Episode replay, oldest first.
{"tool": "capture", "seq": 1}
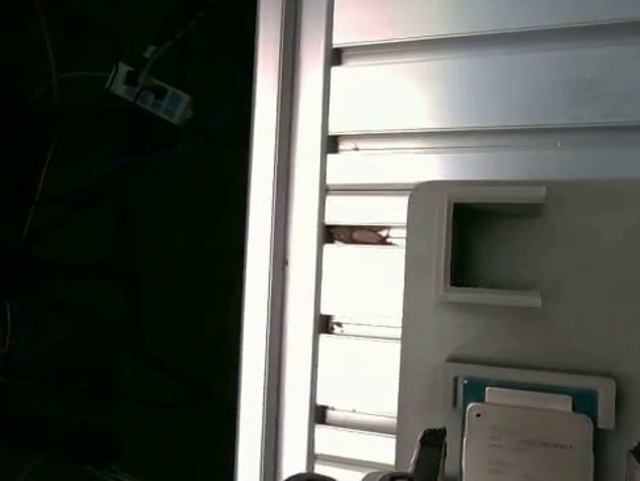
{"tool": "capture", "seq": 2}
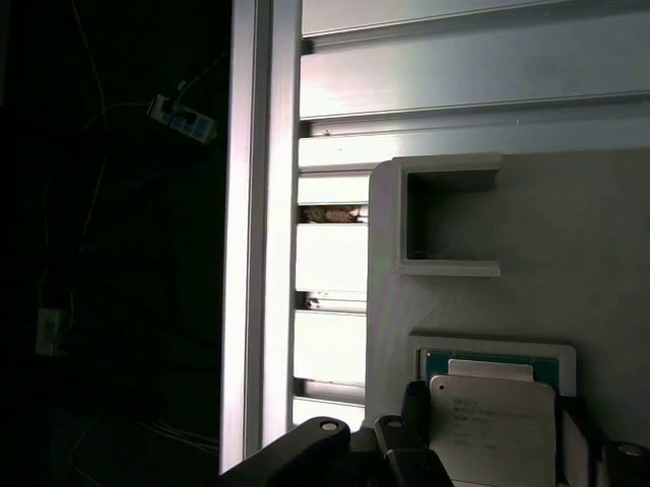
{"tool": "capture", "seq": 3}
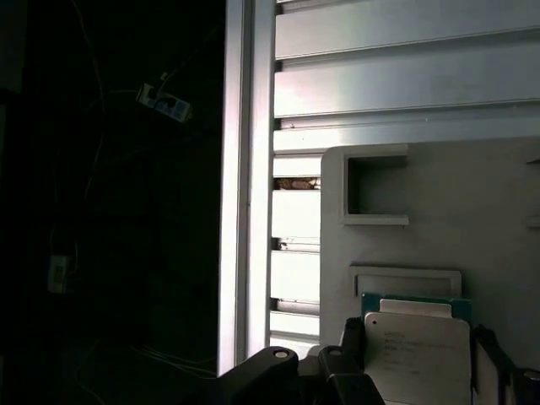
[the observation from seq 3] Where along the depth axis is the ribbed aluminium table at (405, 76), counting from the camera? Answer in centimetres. 18.1 cm
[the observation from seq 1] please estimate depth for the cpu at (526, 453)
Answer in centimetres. 16.8 cm
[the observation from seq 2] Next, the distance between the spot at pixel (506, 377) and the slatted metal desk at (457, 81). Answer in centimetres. 11.4 cm
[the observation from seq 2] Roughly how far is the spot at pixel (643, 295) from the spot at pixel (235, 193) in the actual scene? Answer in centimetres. 15.3 cm
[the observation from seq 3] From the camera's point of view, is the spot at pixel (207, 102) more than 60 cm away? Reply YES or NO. YES
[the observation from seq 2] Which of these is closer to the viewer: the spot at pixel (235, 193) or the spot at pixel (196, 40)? the spot at pixel (235, 193)
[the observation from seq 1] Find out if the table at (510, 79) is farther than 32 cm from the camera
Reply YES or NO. NO
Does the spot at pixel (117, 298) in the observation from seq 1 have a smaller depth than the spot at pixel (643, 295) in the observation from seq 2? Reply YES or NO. NO
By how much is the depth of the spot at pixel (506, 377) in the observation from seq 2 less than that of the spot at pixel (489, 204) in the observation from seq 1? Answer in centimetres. 2.8 cm
